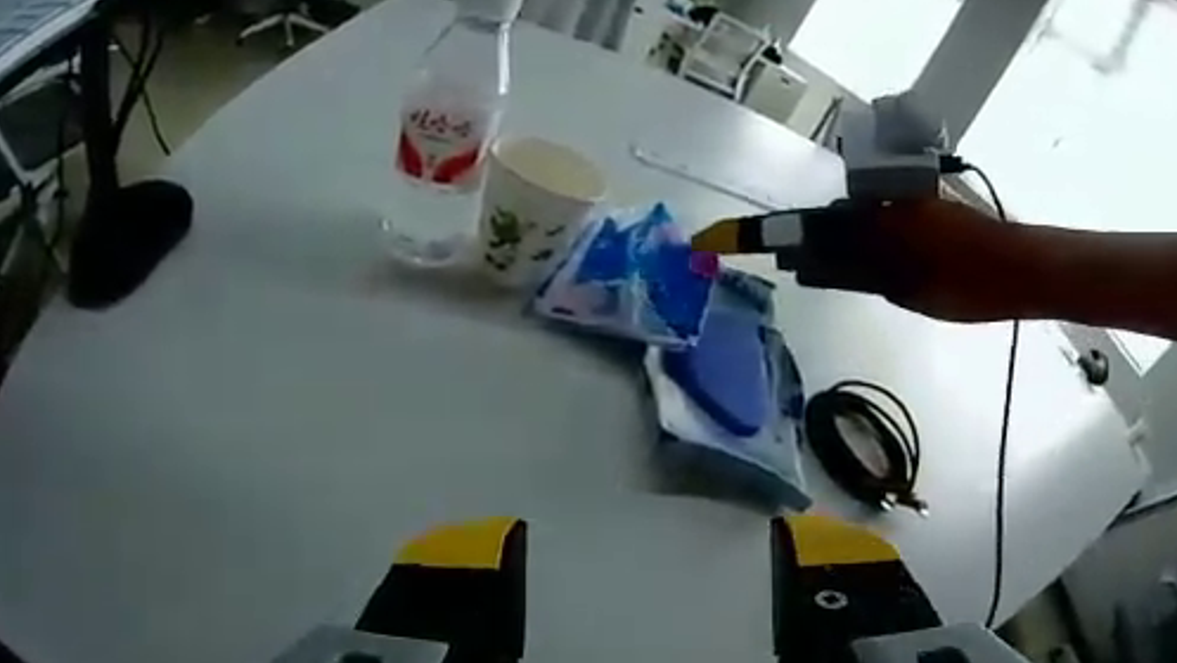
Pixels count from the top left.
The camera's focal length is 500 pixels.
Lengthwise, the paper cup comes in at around 8.9 cm.
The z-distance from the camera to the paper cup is 27.3 cm.
